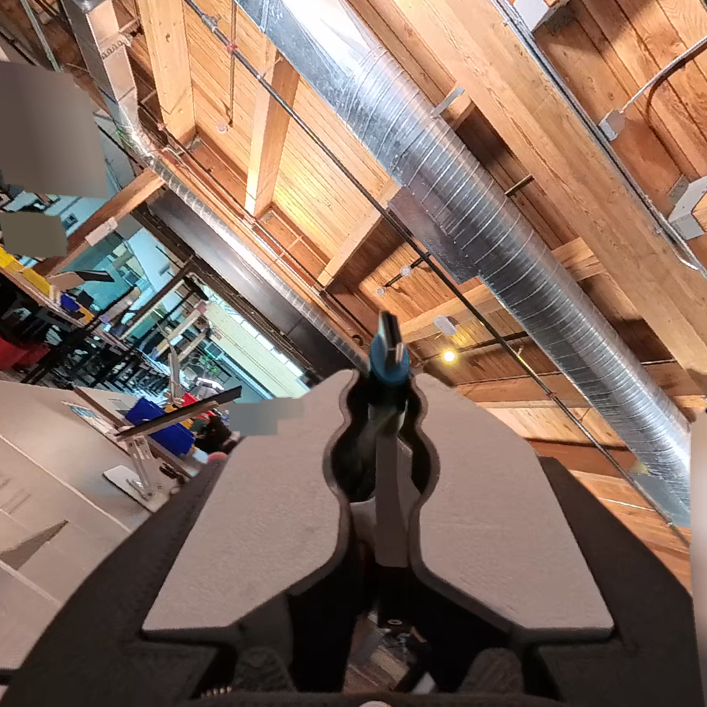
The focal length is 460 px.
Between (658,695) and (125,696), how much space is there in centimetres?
6.5

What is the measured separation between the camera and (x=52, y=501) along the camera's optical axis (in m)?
0.477

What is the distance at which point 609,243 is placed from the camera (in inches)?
95.73

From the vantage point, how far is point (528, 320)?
2837mm

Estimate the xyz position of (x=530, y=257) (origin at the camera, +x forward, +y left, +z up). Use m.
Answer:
(2.623, -1.010, 0.523)

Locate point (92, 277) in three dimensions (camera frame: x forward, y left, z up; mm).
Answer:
(4372, 2254, 617)

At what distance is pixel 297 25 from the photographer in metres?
2.513

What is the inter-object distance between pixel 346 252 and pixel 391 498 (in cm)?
515.8

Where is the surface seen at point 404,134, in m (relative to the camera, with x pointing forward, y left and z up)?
(2.542, -0.284, 1.108)

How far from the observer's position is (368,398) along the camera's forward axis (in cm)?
13.0

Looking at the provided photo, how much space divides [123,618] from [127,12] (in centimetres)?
598.0

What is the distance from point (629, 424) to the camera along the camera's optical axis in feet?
9.650

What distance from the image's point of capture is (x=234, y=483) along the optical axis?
0.087 metres

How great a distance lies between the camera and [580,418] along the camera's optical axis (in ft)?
14.778

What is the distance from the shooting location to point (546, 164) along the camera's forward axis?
237.1 cm
